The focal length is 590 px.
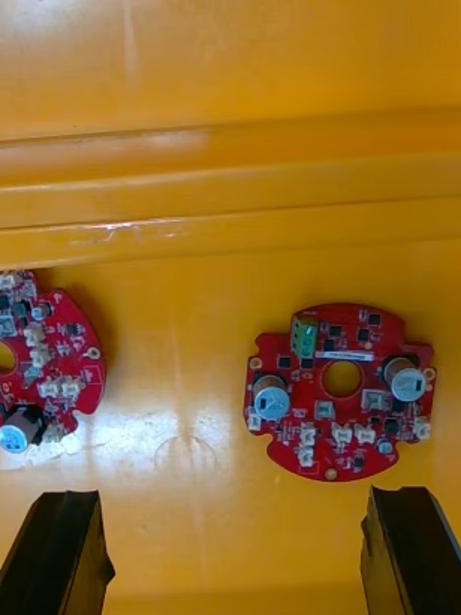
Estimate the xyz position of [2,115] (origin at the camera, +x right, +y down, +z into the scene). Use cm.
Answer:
(-9.7, -8.1, 24.3)

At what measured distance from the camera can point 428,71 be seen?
231 mm

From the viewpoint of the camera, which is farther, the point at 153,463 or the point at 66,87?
the point at 153,463

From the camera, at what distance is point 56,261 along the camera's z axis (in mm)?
202

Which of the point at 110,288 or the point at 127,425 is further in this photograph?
the point at 127,425

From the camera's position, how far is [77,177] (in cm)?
19.6

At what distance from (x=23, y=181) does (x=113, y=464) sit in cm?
17.7

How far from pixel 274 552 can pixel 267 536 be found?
0.043 ft

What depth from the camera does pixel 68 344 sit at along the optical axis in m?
0.275

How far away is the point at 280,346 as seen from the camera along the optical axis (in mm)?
282

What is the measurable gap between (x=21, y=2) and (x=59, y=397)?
17.6cm

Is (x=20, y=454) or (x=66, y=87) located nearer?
(x=66, y=87)

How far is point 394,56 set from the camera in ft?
0.751

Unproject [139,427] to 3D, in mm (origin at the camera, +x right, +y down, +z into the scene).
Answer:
(-46, 60, 311)

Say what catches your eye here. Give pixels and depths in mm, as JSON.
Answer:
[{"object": "inner board", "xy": [337, 392], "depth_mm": 293}, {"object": "outer board", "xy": [14, 361], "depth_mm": 289}]

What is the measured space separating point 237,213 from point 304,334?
0.096 m

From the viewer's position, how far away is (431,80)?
0.764 ft

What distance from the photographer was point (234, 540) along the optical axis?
0.345 meters
